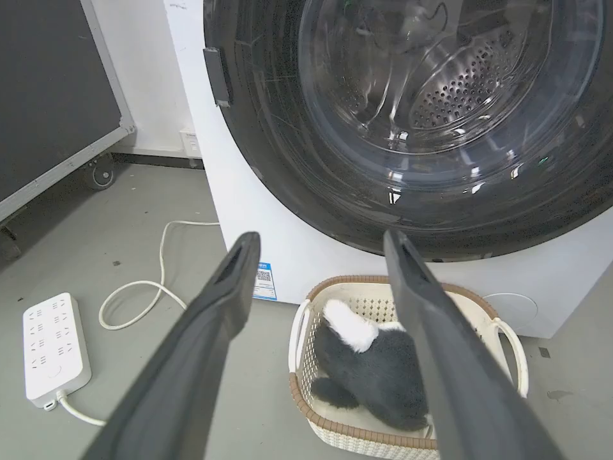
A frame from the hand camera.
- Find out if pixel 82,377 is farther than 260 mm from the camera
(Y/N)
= Y
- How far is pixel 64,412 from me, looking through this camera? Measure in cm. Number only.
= 54.7
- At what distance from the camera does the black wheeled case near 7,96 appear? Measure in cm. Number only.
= 73.3
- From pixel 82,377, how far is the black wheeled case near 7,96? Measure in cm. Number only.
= 66.9
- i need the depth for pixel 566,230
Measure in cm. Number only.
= 33.8
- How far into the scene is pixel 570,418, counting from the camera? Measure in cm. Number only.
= 46.3
